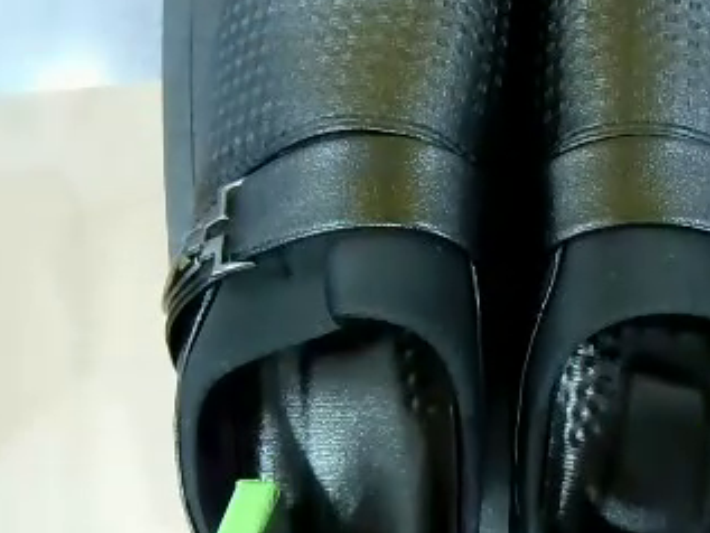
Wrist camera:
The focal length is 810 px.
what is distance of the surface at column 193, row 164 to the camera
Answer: roughly 0.246 m
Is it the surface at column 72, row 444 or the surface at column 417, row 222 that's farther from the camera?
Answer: the surface at column 72, row 444
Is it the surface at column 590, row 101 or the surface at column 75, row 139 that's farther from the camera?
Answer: the surface at column 75, row 139
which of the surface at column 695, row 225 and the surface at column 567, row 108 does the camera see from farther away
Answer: the surface at column 567, row 108
